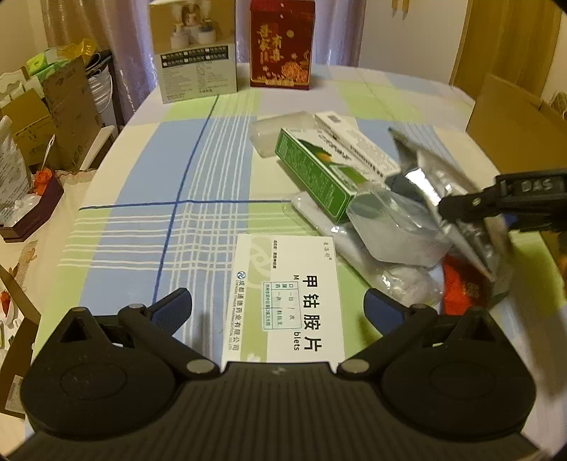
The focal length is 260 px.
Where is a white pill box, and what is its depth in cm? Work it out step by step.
Position in the image: (287, 301)
Edge pixels: (229, 301), (340, 302)
Size in pixels = √((340 - 229)² + (302 - 301)²) = 111 px
Physical size ≈ 6.7 cm
Distance from the camera = focal length × physical size / size in pixels = 260 × 6.7 / 111 = 15.7 cm
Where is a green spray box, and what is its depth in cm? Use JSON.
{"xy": [315, 170], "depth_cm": 22.5}
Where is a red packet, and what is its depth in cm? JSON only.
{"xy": [464, 290], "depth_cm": 16.7}
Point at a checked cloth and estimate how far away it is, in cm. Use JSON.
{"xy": [159, 177], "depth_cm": 26.6}
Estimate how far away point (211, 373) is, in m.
0.057
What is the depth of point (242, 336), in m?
0.140
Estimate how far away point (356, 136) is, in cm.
25.9
